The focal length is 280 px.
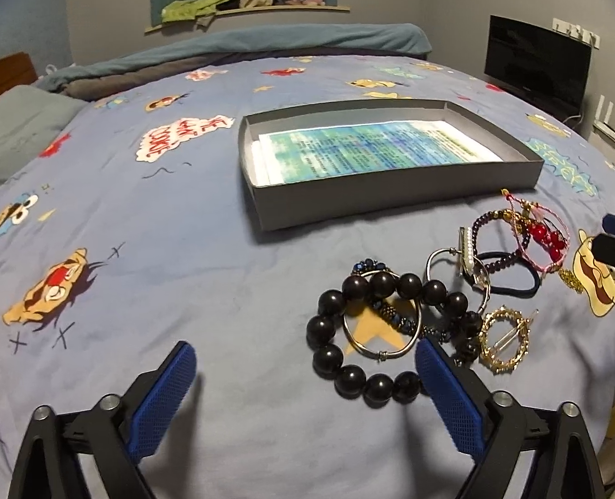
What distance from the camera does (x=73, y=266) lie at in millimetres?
183

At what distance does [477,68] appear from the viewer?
1348 mm

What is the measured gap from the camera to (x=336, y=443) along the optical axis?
4.14 inches

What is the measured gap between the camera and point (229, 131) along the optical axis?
34.9 cm

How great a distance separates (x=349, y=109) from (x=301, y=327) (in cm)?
29.4

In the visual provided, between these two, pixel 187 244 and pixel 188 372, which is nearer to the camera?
pixel 188 372

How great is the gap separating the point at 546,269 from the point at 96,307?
0.32 metres

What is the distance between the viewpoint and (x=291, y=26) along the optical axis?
933mm

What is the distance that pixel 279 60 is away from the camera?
2.852 feet

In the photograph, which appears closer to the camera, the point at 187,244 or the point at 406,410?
the point at 406,410

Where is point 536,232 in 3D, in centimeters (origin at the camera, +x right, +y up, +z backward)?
(18.5, 1.7, -17.1)

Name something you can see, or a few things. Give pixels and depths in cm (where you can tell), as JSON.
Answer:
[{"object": "pearl bar", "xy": [468, 256], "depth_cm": 16.1}, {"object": "shallow grey box", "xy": [397, 196], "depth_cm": 19.7}, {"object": "black bead bracelet", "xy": [329, 328]}, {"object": "folded teal blanket", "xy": [283, 46], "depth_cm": 93.7}, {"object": "black screen", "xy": [536, 73]}, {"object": "silver bangle", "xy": [379, 354]}]

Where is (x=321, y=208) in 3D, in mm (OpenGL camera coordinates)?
(9, 28, -190)

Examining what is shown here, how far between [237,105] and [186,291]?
0.41 m

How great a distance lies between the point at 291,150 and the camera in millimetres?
293

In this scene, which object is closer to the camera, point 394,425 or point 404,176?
point 394,425

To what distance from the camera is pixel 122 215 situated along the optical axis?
0.23m

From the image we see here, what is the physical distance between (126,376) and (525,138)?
0.59 m
